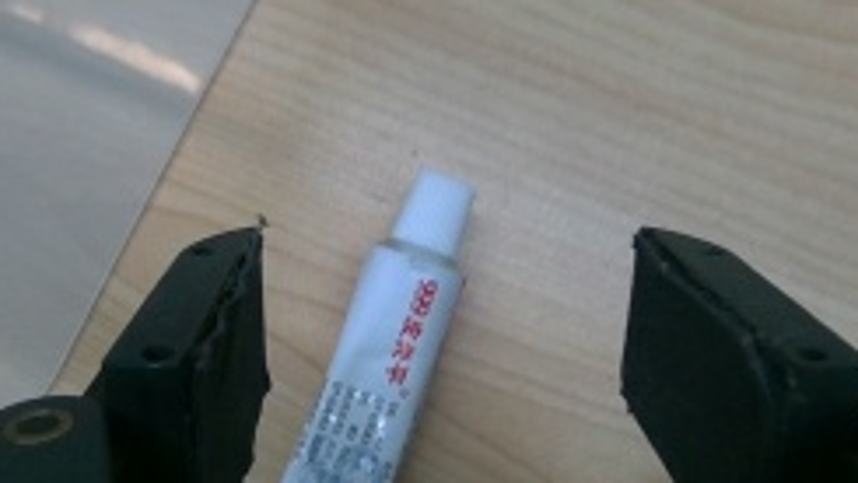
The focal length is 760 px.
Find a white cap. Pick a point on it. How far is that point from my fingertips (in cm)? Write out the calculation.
Where the fingertips would meet: at (444, 278), depth ~ 11.2 cm
White cap: at (432, 211), depth ~ 16.4 cm
Ahead = object depth - fingertip depth = 16.4 - 11.2 = 5.2 cm
Right of the fingertips ~ 0.2 cm
Down from the fingertips ~ -1.1 cm
Distance = sqrt(ahead**2 + right**2 + down**2) = sqrt(5.2**2 + 0.2**2 + (-1.1)**2) = 5.3 cm
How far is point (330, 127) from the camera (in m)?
0.18
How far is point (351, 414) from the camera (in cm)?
15.3
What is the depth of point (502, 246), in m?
0.17
